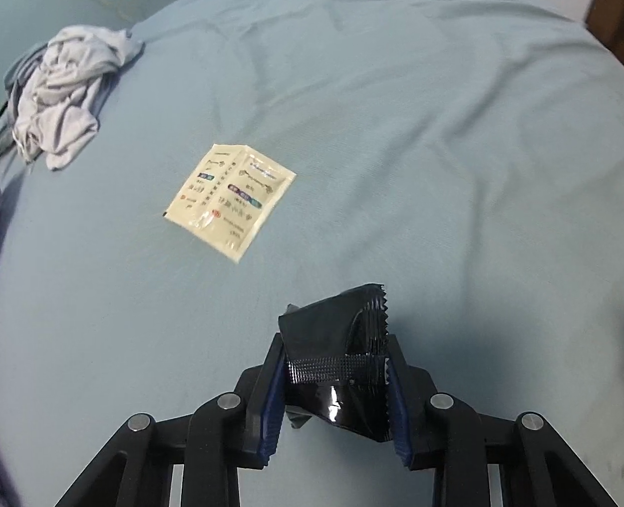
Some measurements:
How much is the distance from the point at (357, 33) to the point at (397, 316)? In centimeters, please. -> 29.9cm
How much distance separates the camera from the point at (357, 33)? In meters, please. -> 0.276m
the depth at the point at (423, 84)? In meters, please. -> 0.232m
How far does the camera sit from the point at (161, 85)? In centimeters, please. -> 31.7cm
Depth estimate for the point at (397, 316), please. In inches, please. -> 7.0in
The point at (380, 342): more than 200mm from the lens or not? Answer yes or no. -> No
